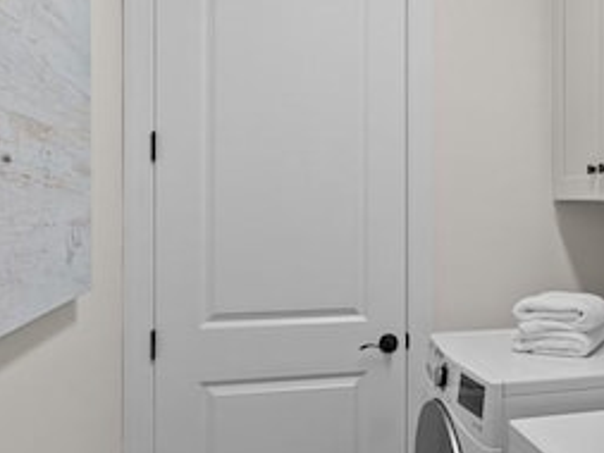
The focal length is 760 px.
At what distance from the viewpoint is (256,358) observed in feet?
8.02

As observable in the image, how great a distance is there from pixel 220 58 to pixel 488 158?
2.98 feet

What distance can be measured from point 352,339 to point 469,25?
1.11m

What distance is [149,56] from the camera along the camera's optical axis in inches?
93.2

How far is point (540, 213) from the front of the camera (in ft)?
8.24

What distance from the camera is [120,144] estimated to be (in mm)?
2342

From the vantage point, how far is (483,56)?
2.48m

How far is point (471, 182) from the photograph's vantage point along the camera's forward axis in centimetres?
248

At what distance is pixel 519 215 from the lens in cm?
251

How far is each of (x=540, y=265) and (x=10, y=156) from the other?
1775 mm

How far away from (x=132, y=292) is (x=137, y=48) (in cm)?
71

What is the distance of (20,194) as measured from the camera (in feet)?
4.31

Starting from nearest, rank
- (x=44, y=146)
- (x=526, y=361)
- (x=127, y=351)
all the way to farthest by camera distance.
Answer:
(x=44, y=146)
(x=526, y=361)
(x=127, y=351)

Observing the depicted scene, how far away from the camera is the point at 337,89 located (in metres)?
2.42

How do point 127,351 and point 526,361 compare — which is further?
point 127,351

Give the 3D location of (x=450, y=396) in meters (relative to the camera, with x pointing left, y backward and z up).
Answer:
(-0.40, -1.99, -0.45)

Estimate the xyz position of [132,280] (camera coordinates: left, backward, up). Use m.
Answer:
(0.47, -2.39, -0.15)

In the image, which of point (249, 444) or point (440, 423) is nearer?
point (440, 423)

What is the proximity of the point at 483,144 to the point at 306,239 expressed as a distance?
67 cm

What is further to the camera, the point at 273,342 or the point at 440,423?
the point at 273,342

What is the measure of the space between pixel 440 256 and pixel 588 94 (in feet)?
2.35

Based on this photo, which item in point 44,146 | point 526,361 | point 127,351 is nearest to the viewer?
point 44,146

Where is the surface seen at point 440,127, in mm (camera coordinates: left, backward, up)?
(-462, -2475, 329)
